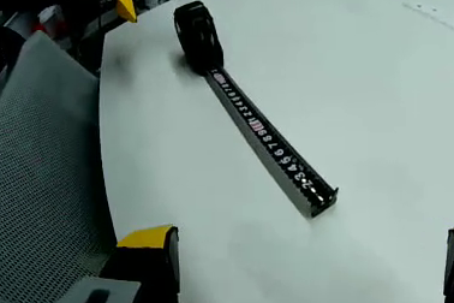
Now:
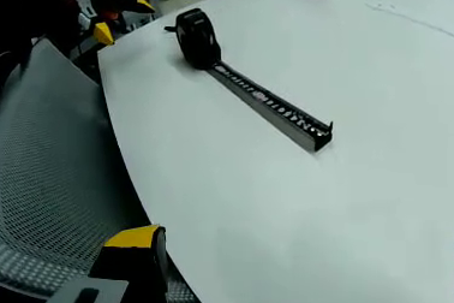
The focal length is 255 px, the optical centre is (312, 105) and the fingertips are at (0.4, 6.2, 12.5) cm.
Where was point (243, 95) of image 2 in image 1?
[238, 120]
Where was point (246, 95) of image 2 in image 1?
[242, 121]
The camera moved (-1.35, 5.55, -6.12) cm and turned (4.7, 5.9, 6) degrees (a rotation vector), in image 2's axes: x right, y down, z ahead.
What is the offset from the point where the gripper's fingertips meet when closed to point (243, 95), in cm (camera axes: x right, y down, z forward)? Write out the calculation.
Same point in image 1: (238, 120)
Lens distortion: small
With the camera's turn undone = (238, 120) rotated by (-4.7, -5.9, -6) degrees = (211, 152)
Shift in y = 152 - 95 = 57 px
Pixels from centre = 152 - 105 = 47 px
Depth = (focal length * move down - pixels from centre * move ahead) / shift = (255 * 5.55 - 47 * (-6.12)) / 57 = (1415.25 - (-287.64)) / 57 = 1702.89 / 57 = 29.9 cm
Right of the camera: about -8.3 cm
Down from the camera: about -1.2 cm
From the fingertips = (right, down, depth) - fingertips = (-8.3, -1.2, 29.9) - (0.4, 6.2, 12.5) = (-8.7, -7.4, 17.4) cm
Between the fingers? no
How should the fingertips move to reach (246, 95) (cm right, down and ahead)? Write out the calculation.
Same point in image 1: (242, 121)
Lens distortion: small
With the camera's turn undone = (242, 121) rotated by (-4.7, -5.9, -6) degrees = (215, 152)
Shift in y = 152 - 95 = 57 px
Pixels from centre = 152 - 105 = 47 px
Depth = (focal length * move down - pixels from centre * move ahead) / shift = (255 * 5.55 - 47 * (-6.12)) / 57 = (1415.25 - (-287.64)) / 57 = 1702.89 / 57 = 29.9 cm
Right of the camera = (x - centre x) * depth / focal length = (246 - 312) * 29.9 / 255 = -7.7 cm
Down from the camera = (y - centre y) * depth / focal length = (95 - 105) * 29.9 / 255 = -1.2 cm
From the fingertips = (right, down, depth) - fingertips = (-7.7, -1.2, 29.9) - (0.4, 6.2, 12.5) = (-8.1, -7.4, 17.4) cm
Between the fingers? no
